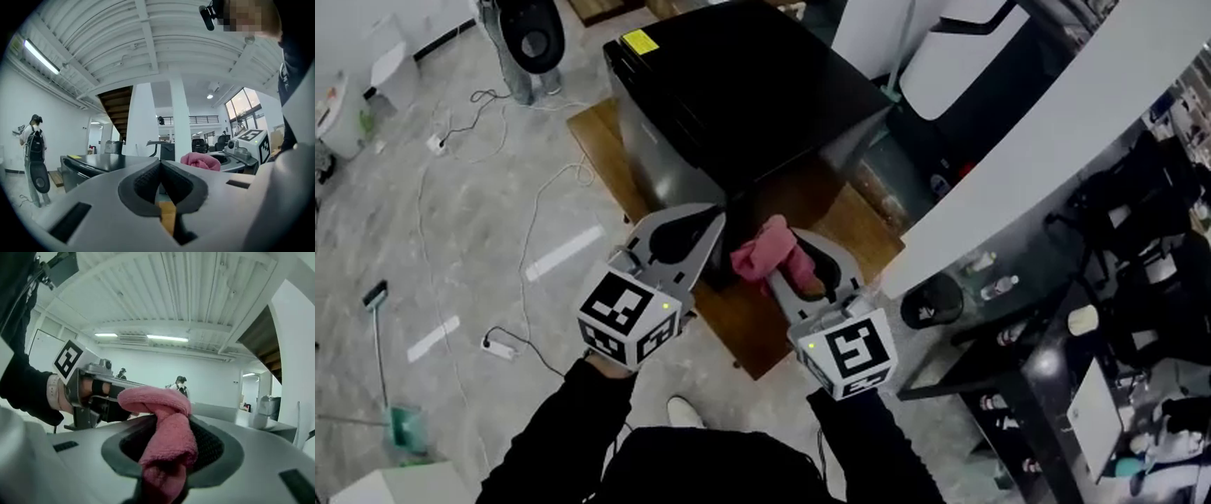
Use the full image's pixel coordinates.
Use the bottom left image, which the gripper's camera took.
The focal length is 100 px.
What's the z-distance of the surface at x=156, y=385 from the camera? (Unit: m)
Answer: 3.79 m
Can you tell me which is farther away, the surface at x=176, y=352 or the surface at x=231, y=315?
Answer: the surface at x=176, y=352
The surface at x=220, y=287 — depth? (Unit: m)
Answer: 0.98 m
Give me the depth of the surface at x=129, y=305. (Unit: m)
Answer: 2.05 m
Any idea how far the surface at x=220, y=287 is from the surface at x=176, y=352? (Unit: m)
Answer: 2.57 m
At what distance from the camera does the surface at x=92, y=312 appear? (Unit: m)
Answer: 2.46 m
